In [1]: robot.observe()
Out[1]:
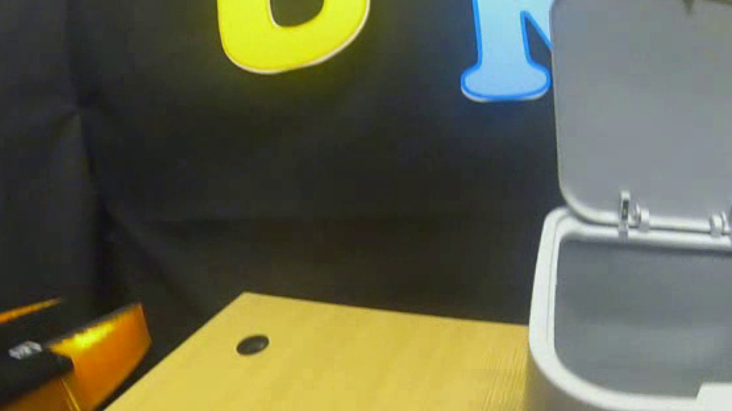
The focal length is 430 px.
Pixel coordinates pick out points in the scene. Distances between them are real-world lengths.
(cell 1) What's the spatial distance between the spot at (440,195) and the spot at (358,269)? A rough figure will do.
7 inches

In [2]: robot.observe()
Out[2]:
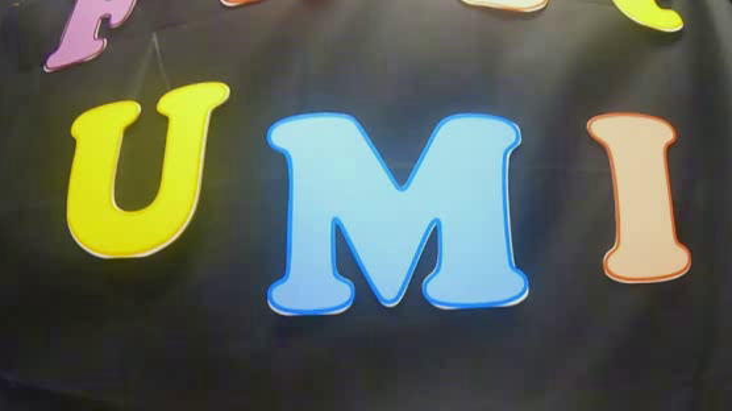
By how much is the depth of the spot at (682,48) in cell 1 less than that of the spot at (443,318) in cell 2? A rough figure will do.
13 inches

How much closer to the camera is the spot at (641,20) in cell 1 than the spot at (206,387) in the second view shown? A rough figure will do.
12 inches

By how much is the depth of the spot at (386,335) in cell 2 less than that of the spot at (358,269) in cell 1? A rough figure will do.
5 inches

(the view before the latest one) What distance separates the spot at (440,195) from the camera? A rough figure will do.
22 inches

